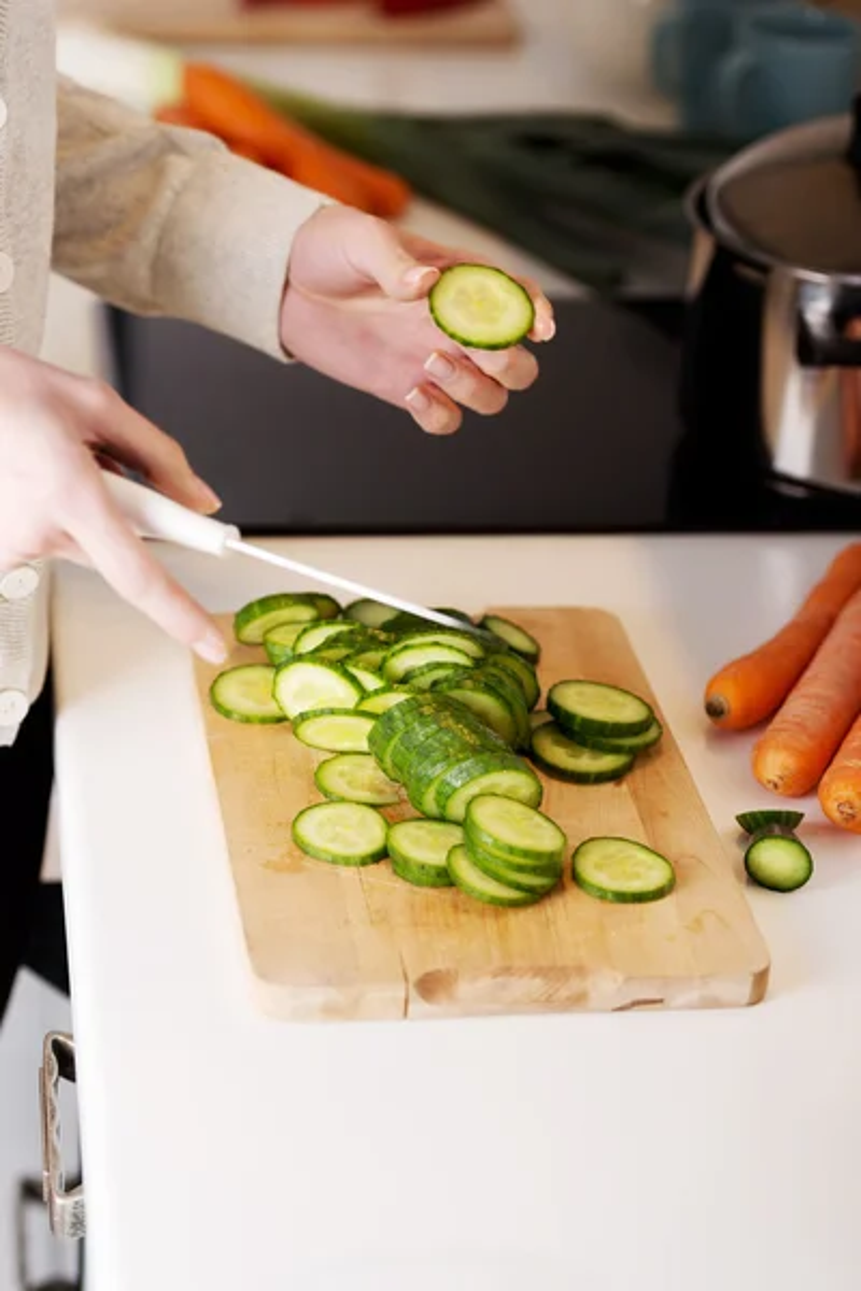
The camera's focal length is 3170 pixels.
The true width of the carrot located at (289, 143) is 0.1 feet.
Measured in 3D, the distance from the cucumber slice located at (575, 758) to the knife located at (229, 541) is 0.6 feet.
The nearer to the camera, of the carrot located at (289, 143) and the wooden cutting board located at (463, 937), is the wooden cutting board.
